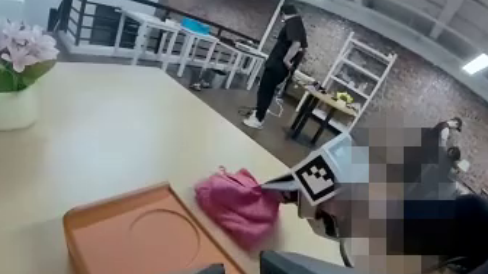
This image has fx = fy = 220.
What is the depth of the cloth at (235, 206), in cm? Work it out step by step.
Physical size ≈ 10.3 cm
Opposite edges: (217, 225), (258, 184)
Apparent size = √((258 − 217)² + (225 − 184)²) = 58 px
Distance from the camera = focal length × physical size / apparent size = 220 × 10.3 / 58 = 39.1 cm
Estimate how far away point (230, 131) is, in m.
0.70
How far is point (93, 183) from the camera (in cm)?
32.5
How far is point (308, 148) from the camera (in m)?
3.22
